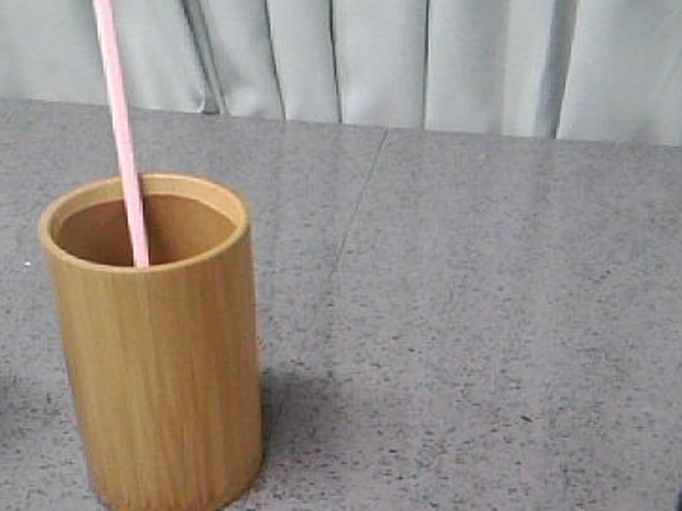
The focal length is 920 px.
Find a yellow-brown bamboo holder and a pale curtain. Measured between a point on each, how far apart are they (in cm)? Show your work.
Yellow-brown bamboo holder: pixel (156, 350), depth ≈ 35.1 cm
Pale curtain: pixel (498, 12), depth ≈ 72.1 cm
Difference across the image ≈ 31.8 cm
Depth difference = 72.1 - 35.1 = 37.0 cm
Straight-line distance = √(difference across the image² + depth difference²) = √(31.8² + 37.0²) = 48.8 cm
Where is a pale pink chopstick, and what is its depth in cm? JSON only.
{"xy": [117, 104], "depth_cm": 37.1}
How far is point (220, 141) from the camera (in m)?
0.75
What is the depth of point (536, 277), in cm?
57.8
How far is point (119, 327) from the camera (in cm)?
34.6
